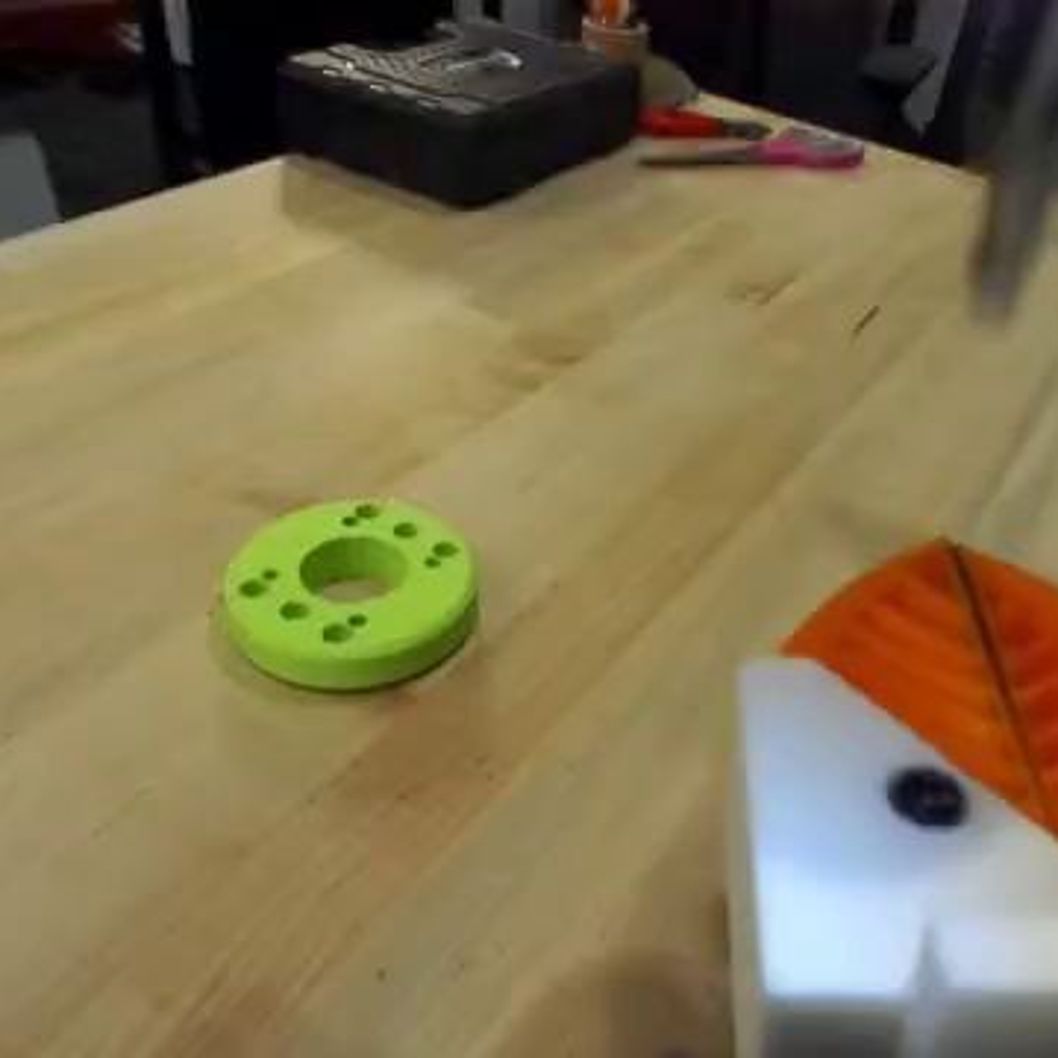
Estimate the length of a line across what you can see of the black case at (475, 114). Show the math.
Actual span ≈ 26.2 cm
Edge pixels: (280, 114), (636, 114)
Span in the image = 636 - 280 = 356 px
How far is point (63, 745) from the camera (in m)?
0.337
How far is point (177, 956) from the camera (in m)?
0.288
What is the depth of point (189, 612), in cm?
38.9
